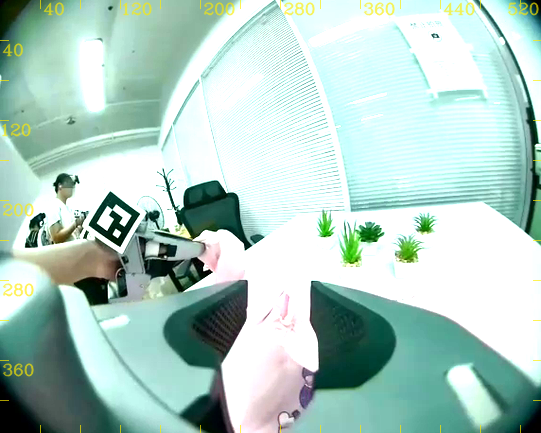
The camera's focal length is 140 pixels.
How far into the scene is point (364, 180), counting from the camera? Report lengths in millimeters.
I'd say 642 mm.
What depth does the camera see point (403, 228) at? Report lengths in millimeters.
Around 374 mm.
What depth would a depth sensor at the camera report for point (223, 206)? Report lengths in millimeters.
Estimated at 1195 mm.
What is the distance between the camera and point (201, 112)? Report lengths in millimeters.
About 1290 mm from the camera.
